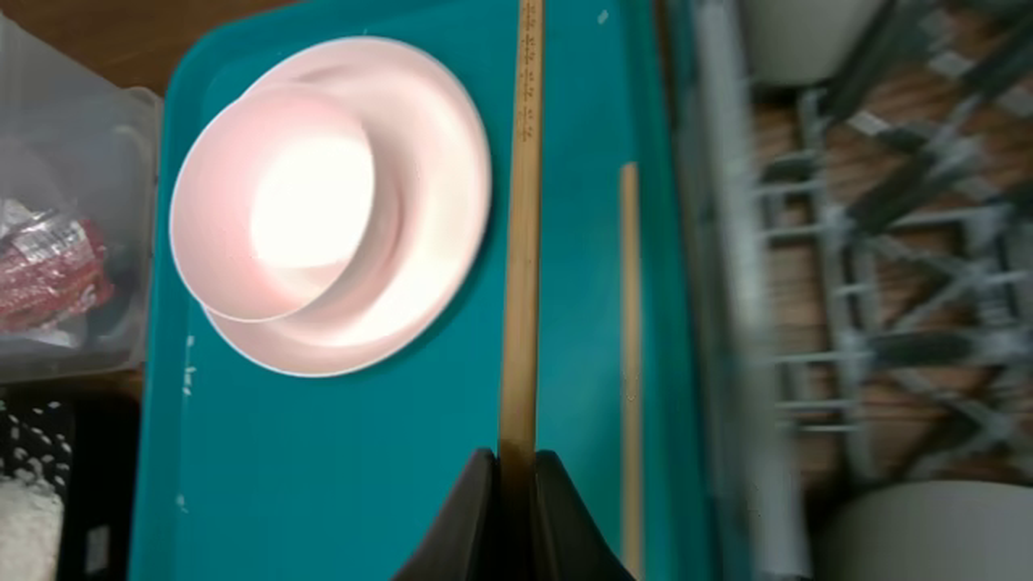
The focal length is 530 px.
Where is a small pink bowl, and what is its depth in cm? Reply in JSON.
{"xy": [275, 204], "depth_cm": 30.6}
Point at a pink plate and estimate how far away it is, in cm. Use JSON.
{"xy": [441, 192], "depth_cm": 28.1}
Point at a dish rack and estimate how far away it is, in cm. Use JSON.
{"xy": [840, 242], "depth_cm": 22.4}
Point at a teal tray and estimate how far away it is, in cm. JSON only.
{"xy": [323, 468], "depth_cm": 28.2}
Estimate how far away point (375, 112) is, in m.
0.293
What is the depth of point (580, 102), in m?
0.273
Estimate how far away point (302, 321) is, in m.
0.282
